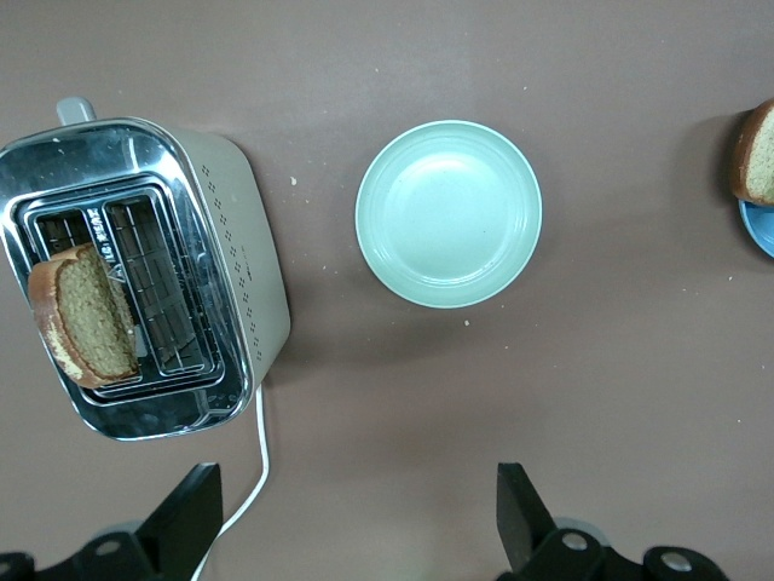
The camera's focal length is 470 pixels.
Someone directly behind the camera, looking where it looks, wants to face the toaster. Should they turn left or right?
Left.
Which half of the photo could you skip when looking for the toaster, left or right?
Right.
